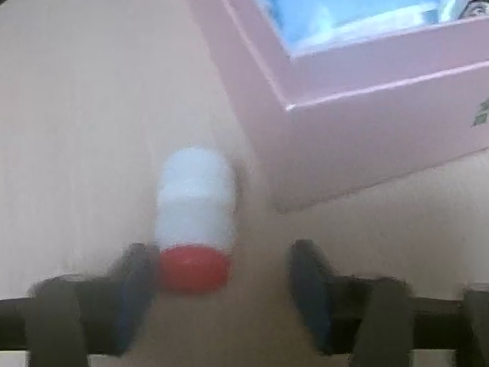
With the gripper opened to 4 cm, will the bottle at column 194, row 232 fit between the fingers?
Yes.
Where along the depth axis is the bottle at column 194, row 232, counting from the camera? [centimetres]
I'd say 15.1 cm.
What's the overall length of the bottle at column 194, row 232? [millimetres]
Looks like 46 mm.
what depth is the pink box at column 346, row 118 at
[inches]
5.9 in or so.
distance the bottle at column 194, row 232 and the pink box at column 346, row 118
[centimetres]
roughly 5.5 cm
